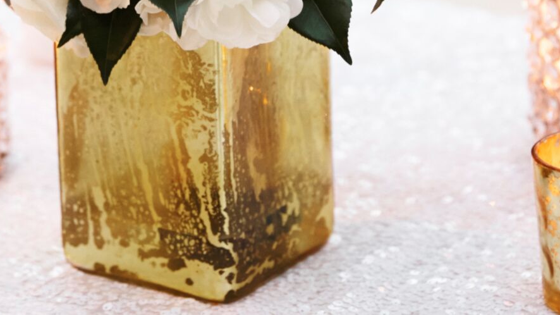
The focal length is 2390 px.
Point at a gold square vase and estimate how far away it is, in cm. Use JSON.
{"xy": [195, 162], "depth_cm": 116.7}
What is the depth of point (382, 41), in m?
1.50
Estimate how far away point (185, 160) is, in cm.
117.0
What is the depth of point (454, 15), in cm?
153.6
